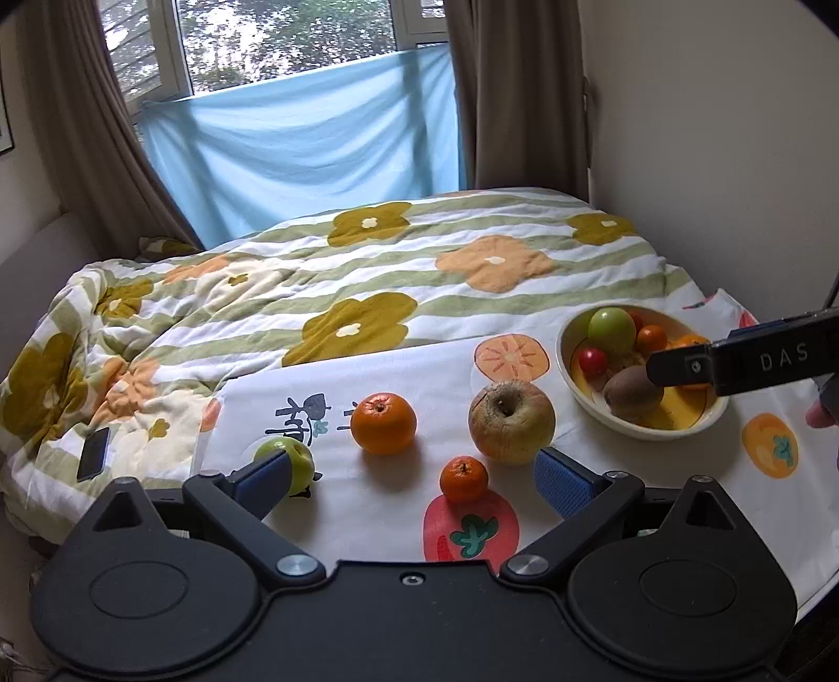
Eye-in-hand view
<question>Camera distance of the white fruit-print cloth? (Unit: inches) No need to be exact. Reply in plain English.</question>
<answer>It's about 12 inches away.</answer>
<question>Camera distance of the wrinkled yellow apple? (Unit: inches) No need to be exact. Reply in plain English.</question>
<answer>It's about 11 inches away.</answer>
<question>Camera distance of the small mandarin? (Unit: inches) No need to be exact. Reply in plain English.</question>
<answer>It's about 12 inches away.</answer>
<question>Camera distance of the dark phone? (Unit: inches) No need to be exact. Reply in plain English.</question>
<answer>It's about 24 inches away.</answer>
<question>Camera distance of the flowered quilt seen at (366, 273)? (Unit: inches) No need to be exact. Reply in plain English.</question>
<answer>It's about 38 inches away.</answer>
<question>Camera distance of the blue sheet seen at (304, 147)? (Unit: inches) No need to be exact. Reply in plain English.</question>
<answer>It's about 54 inches away.</answer>
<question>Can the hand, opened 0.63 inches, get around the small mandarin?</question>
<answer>Nope</answer>
